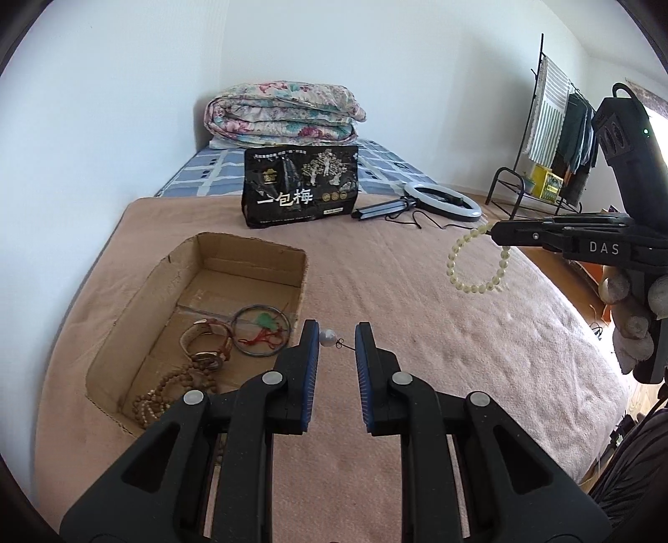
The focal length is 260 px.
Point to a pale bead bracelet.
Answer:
(476, 263)

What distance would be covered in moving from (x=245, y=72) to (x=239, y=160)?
82.6cm

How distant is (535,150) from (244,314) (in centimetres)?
230.2

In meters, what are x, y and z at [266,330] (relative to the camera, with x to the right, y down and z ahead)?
(-0.078, 0.077, 0.284)

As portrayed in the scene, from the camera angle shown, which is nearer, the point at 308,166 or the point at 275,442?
the point at 275,442

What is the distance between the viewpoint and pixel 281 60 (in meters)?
1.171

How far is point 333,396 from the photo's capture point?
23.6 centimetres

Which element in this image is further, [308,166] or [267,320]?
[308,166]

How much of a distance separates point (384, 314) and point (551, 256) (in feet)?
5.888

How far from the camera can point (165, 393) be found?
19.0 cm

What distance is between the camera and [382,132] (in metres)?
1.621

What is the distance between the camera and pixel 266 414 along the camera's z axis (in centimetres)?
6.0

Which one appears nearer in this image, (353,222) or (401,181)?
(353,222)

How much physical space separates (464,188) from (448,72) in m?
1.047

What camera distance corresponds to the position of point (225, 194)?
602mm

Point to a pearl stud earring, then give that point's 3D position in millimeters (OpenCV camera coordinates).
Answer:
[328,337], at (-4, 43, 145)

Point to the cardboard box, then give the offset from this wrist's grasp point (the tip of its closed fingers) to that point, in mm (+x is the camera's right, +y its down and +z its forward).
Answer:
(141,295), offset (-212, 0, 92)

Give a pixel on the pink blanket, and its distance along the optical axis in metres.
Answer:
(439, 334), 0.317 metres

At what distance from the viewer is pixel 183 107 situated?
0.719 metres

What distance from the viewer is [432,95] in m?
1.487

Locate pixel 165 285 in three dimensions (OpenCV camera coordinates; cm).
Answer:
(-20.7, 2.7, 26.6)
